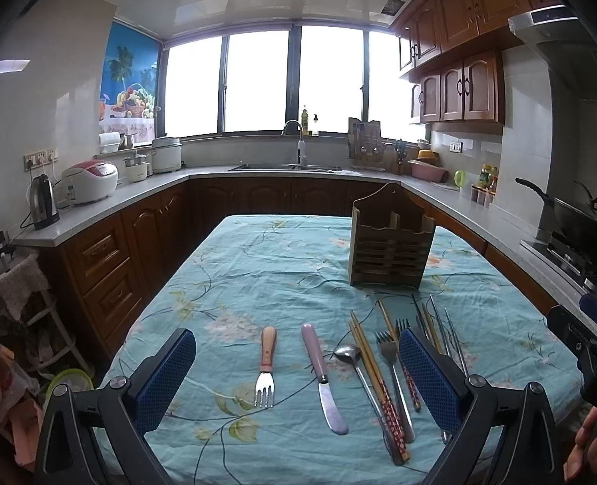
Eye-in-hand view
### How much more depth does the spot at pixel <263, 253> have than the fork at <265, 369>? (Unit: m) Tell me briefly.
0.305 m farther.

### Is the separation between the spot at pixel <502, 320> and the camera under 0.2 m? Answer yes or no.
no

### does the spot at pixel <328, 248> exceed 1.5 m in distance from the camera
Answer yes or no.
no

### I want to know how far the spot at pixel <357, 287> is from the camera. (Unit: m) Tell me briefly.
Estimated at 0.443 m.

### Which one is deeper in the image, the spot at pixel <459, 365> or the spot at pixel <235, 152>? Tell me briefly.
It's the spot at pixel <235, 152>.

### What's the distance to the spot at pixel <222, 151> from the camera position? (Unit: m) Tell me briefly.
Somewhere near 2.087 m.

